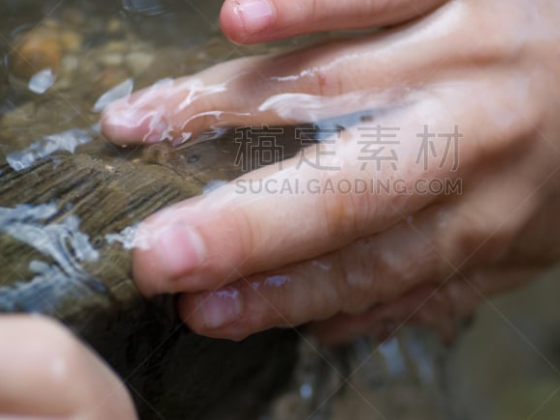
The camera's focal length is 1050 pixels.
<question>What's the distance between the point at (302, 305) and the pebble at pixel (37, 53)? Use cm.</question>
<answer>6.6cm</answer>
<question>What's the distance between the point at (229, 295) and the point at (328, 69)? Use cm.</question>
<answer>4.2cm</answer>
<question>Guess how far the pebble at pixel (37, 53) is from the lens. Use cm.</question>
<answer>18.6cm</answer>
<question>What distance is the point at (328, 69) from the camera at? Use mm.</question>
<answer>176mm</answer>
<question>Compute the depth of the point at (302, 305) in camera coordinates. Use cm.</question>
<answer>17.0cm</answer>
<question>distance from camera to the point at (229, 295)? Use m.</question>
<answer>0.160m</answer>
